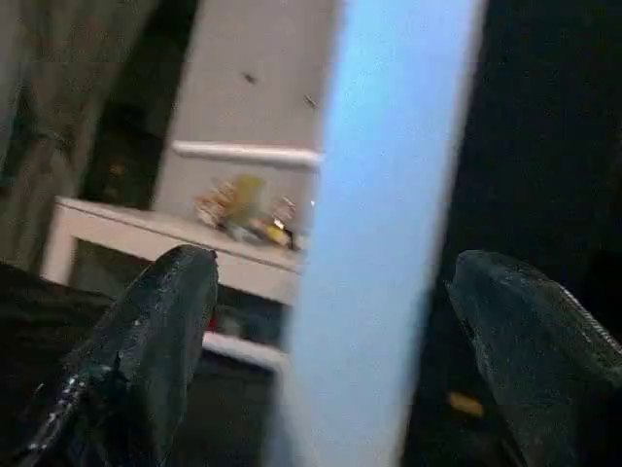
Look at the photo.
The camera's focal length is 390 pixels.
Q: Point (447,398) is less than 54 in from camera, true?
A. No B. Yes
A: B. Yes
